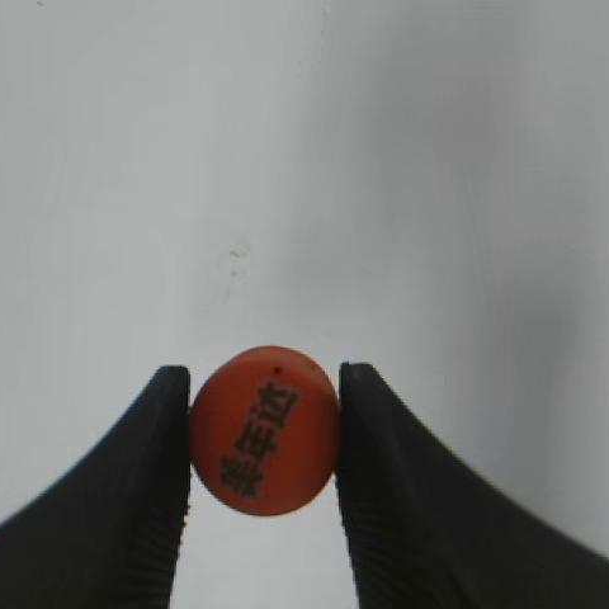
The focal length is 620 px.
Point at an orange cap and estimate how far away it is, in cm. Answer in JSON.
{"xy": [263, 424], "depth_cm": 10.9}
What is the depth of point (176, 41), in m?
0.261
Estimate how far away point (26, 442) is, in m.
0.273
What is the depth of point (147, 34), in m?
0.263
